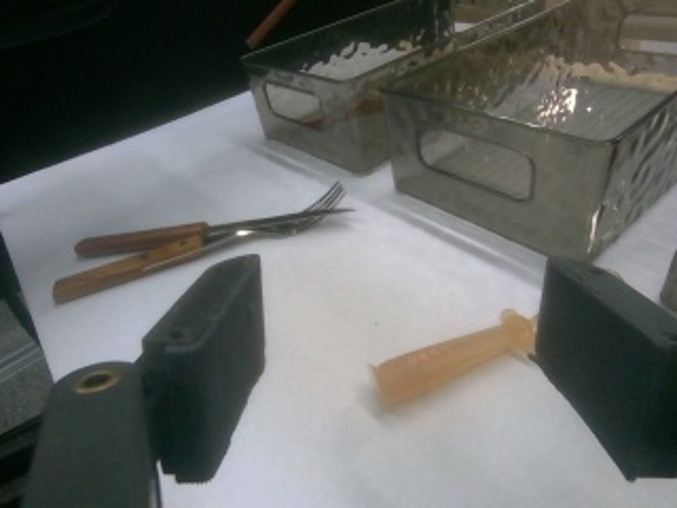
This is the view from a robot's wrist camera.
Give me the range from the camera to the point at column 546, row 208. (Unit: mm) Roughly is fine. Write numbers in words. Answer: Two hundred thirty-seven millimetres.
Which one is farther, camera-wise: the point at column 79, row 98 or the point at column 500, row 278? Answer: The point at column 79, row 98.
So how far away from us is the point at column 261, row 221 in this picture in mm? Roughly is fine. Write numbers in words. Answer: Three hundred twenty-four millimetres.
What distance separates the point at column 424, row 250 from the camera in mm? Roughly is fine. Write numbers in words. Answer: Two hundred eighty-two millimetres.
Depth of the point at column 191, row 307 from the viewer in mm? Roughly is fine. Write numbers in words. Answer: Seventy-nine millimetres.
